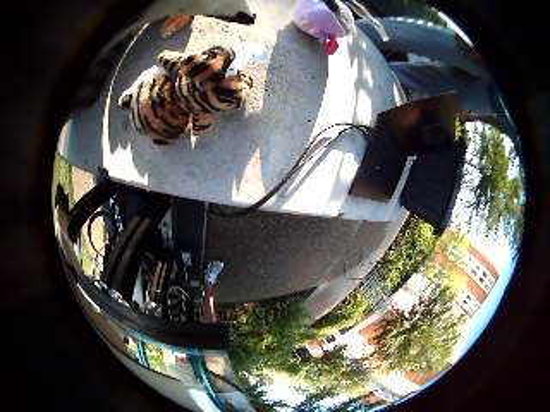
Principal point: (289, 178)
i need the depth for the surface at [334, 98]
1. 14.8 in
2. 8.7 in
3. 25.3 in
2
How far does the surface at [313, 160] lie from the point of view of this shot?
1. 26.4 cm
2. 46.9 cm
1
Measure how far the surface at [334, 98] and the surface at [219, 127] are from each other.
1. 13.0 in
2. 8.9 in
2
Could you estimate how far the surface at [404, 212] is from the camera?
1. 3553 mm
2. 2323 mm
2
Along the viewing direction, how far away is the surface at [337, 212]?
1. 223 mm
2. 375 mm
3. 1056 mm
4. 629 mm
2
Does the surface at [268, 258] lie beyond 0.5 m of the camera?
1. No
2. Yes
2
